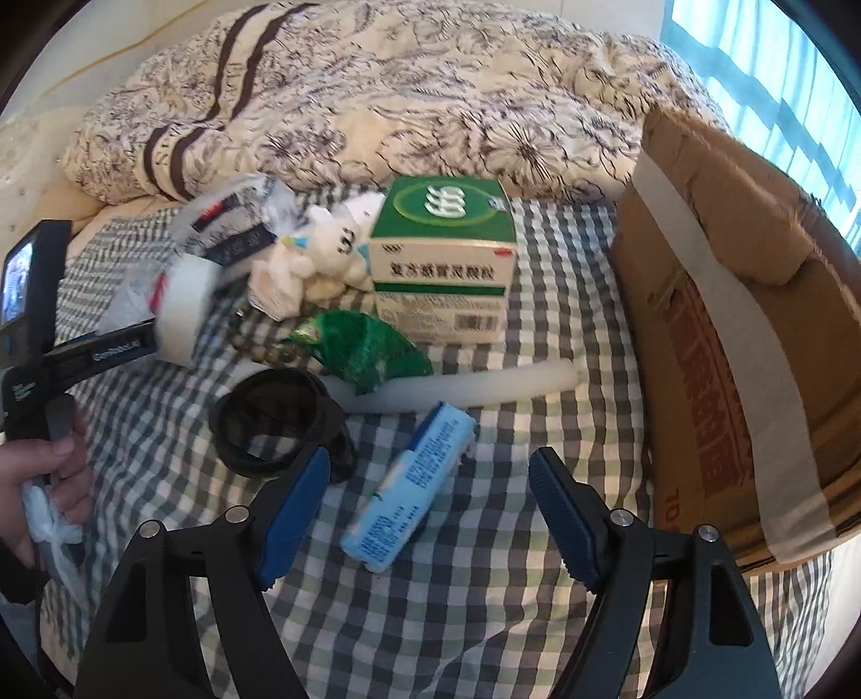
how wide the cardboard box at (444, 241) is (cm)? roughly 7.4 cm
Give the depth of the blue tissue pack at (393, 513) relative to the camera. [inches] Around 4.3 in.
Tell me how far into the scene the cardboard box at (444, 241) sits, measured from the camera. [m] Roughly 0.155 m.
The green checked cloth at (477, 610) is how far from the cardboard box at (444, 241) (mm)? About 178 mm.
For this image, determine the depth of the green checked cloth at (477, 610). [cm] About 12.2 cm from the camera.
